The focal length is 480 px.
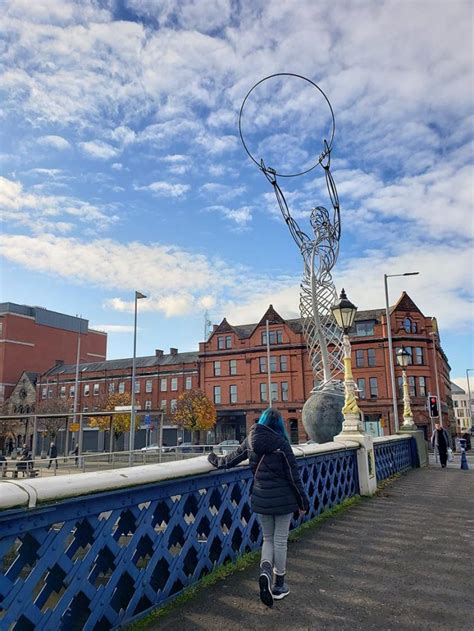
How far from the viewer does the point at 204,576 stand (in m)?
4.91

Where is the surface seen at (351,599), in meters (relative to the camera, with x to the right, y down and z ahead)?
(1.08, 2.67, 4.55)

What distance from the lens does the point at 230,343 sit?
193ft

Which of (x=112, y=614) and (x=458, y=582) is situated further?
(x=458, y=582)

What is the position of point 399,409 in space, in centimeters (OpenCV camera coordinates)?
(1632, 944, 4862)

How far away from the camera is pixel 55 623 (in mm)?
3322

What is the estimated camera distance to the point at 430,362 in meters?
50.7

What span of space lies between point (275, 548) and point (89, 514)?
6.01ft

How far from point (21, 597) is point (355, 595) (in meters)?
3.09

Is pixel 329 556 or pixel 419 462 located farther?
pixel 419 462

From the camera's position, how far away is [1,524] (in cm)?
306

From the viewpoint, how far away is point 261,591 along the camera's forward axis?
14.2 feet

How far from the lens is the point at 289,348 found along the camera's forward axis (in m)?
55.7

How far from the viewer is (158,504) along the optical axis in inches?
176

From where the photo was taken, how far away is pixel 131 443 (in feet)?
97.8

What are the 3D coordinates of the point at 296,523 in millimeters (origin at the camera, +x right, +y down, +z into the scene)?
(869, 3039, 7074)

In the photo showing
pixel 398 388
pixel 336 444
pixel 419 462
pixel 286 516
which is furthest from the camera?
pixel 398 388

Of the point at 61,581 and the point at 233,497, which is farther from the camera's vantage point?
the point at 233,497

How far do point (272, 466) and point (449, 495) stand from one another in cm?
818

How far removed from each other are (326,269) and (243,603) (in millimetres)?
15649

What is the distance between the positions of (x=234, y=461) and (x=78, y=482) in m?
1.83

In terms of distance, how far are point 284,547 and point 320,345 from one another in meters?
14.0

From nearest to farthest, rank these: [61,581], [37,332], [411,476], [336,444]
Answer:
1. [61,581]
2. [336,444]
3. [411,476]
4. [37,332]
